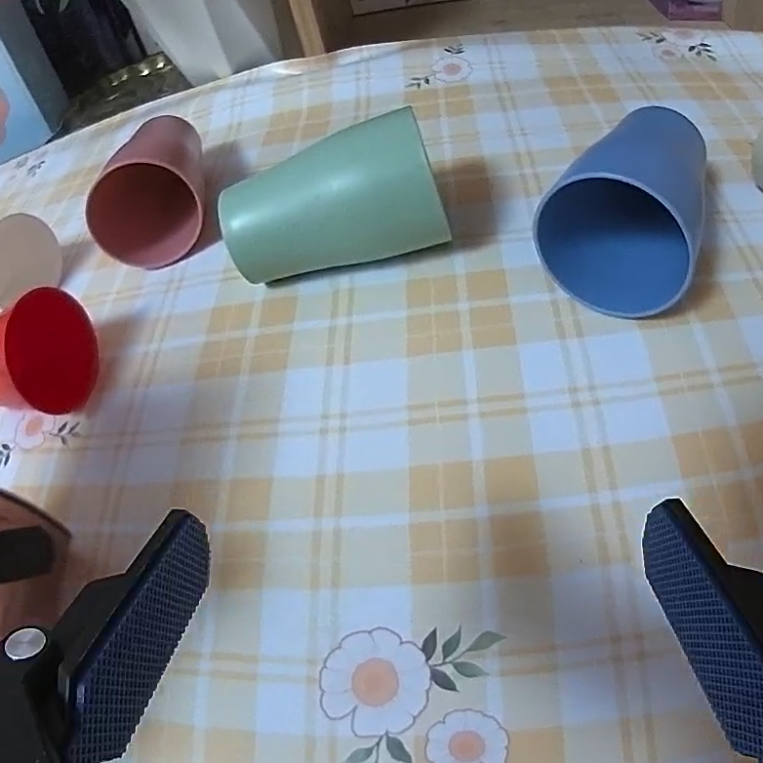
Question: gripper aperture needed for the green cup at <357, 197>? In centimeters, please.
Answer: 6.0cm, roughly.

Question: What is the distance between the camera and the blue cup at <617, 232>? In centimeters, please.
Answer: Approximately 27.7cm.

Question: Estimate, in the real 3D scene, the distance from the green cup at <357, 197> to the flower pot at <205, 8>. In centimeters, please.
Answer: About 31.0cm, straight-line.

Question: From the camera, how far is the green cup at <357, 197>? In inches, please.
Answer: That's 10.3in.

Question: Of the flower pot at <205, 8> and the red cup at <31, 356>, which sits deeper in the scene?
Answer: It would be the flower pot.

